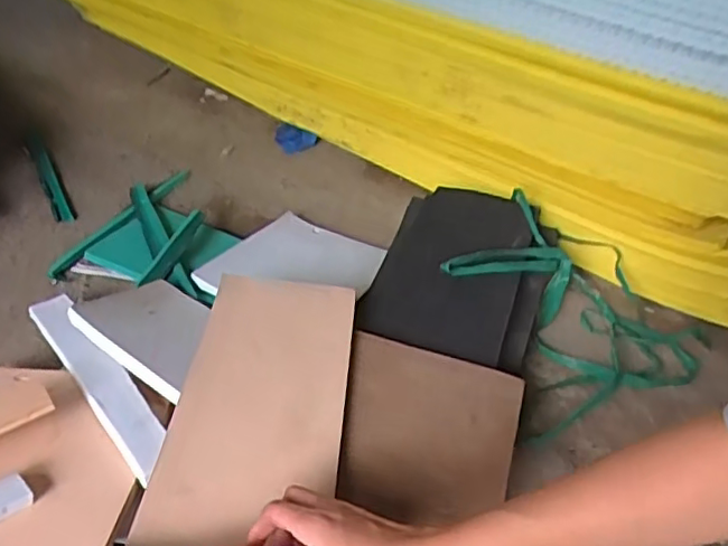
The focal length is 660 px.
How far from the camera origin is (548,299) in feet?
2.65

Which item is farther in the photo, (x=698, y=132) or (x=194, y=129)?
(x=194, y=129)

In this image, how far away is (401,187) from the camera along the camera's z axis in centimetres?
105.9

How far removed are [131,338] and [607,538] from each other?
433mm

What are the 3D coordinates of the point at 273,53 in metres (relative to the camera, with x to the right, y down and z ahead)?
(-0.147, -0.360, 1.086)

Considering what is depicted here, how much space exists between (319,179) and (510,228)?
1.009 ft

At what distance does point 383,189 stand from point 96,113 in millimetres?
498

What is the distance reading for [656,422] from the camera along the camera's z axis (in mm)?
709

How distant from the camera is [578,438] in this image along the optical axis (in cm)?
68.1

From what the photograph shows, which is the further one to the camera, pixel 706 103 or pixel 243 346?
pixel 706 103

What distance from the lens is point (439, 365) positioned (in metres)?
0.65

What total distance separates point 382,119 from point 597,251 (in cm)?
37.8

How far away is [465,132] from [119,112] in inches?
23.00

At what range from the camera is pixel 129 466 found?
534mm

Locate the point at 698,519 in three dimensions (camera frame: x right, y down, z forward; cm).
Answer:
(18.3, 13.5, 36.4)

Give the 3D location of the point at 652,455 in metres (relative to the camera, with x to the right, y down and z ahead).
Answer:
(0.159, 0.101, 0.366)

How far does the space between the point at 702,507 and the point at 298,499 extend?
250 millimetres

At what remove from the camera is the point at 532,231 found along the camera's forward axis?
909 millimetres

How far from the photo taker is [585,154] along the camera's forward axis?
869 millimetres

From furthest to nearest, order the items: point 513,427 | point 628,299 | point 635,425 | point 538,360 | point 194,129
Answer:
1. point 194,129
2. point 628,299
3. point 538,360
4. point 635,425
5. point 513,427

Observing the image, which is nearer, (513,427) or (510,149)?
(513,427)

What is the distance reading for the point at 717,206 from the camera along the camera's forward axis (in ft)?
2.76

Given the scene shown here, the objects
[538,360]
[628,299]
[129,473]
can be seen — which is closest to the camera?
[129,473]
